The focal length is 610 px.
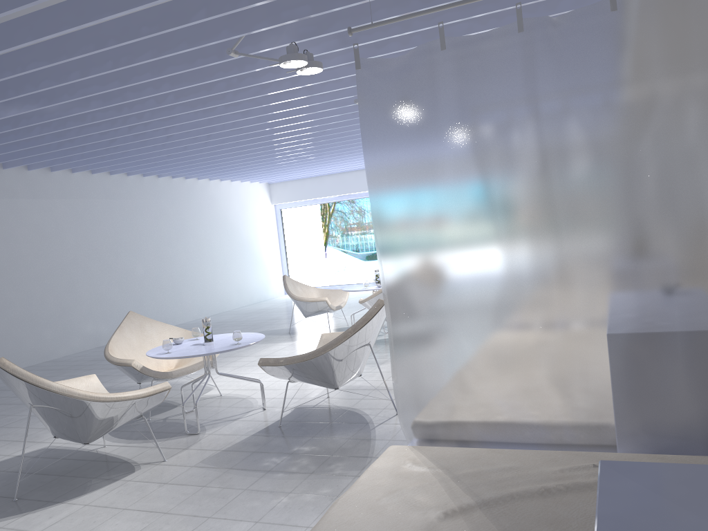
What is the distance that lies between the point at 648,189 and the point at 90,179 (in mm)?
8336

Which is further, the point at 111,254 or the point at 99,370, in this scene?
the point at 111,254

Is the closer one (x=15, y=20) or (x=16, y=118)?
(x=15, y=20)

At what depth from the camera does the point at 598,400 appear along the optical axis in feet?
6.93

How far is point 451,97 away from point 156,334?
148 inches

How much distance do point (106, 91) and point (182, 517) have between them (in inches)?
127

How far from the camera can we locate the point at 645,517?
2.87ft

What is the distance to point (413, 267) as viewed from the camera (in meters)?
2.35

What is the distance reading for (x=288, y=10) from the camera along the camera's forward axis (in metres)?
3.54

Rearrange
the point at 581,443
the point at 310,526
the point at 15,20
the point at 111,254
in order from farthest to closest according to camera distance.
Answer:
the point at 111,254, the point at 15,20, the point at 310,526, the point at 581,443

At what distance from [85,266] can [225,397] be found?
4.69 m

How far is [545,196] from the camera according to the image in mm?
2129

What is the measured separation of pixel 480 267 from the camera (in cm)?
223

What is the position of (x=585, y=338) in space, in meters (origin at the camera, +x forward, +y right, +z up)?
(2.14, 0.81, -0.25)

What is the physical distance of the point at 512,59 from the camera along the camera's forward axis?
7.01ft

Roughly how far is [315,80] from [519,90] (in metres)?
3.18

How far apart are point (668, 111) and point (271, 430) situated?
294 centimetres

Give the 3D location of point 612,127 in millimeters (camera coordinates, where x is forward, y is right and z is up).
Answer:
(2010, 846, 452)

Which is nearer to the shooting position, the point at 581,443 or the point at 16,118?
the point at 581,443

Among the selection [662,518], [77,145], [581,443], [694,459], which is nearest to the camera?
[662,518]

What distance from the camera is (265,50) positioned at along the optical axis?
4044 mm

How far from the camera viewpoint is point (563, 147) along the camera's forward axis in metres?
2.08

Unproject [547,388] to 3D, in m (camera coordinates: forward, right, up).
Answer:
(2.19, 0.69, -0.44)
